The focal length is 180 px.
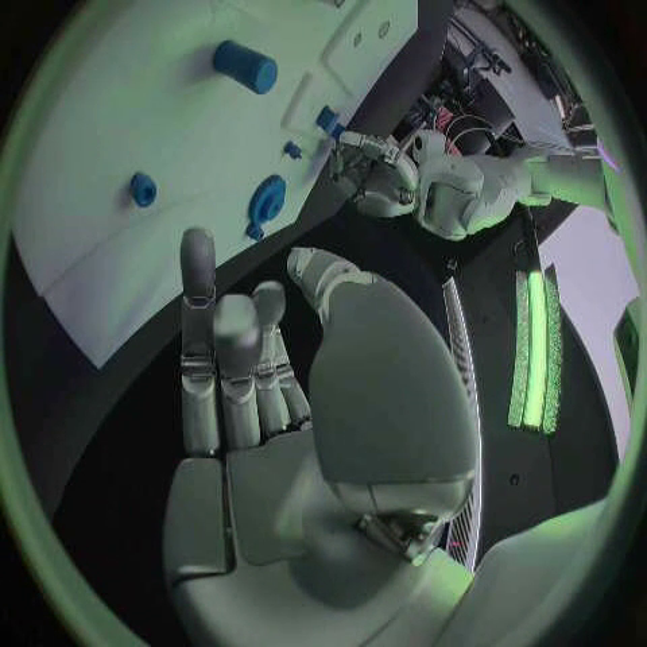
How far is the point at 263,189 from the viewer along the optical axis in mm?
188
